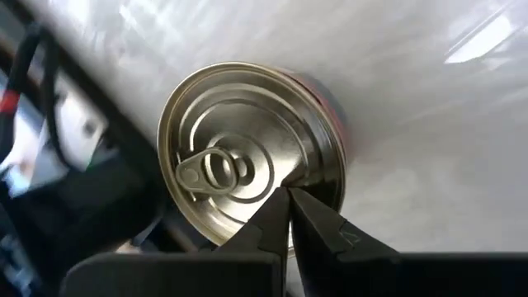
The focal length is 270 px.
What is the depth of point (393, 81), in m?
0.116
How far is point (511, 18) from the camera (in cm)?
9.5
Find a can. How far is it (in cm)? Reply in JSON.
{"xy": [252, 139], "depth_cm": 11.5}
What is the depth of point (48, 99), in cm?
18.8
